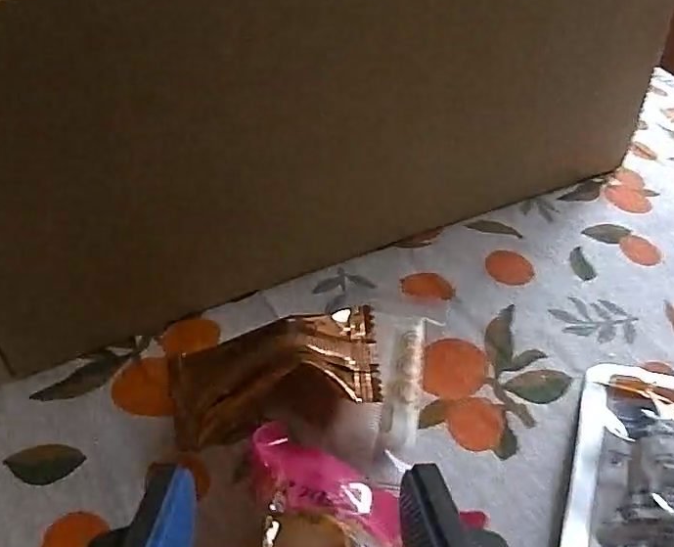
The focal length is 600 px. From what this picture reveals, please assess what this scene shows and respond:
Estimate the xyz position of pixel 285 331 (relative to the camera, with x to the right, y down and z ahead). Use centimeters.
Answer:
(-1.5, 1.6, 17.1)

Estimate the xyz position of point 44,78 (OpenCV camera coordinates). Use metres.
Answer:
(-0.066, -0.046, 0.121)

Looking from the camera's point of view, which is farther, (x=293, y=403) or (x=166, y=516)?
(x=293, y=403)

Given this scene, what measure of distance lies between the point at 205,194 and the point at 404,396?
81 millimetres

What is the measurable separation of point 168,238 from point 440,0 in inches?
4.25

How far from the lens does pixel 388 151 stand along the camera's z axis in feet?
0.65

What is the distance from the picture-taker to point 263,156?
0.17 m

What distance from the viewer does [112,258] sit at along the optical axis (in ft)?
0.55

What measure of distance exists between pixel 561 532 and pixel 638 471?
3.0 cm

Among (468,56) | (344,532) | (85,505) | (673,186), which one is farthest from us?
(673,186)

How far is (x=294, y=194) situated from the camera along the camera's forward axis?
189 millimetres

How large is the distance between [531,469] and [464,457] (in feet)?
0.07

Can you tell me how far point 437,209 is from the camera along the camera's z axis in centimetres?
23.4

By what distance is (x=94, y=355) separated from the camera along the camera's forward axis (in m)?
0.19

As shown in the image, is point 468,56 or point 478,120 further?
point 478,120

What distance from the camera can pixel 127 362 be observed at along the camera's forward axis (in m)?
0.19

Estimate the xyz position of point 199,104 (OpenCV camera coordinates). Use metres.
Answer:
(-0.035, -0.044, 0.149)

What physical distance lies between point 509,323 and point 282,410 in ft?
0.30

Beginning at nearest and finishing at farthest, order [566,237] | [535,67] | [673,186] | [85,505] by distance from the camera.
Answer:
[85,505] < [535,67] < [566,237] < [673,186]

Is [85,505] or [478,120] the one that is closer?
[85,505]

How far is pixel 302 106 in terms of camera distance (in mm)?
167

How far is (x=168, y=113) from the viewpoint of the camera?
0.15m

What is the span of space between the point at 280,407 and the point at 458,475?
55 millimetres
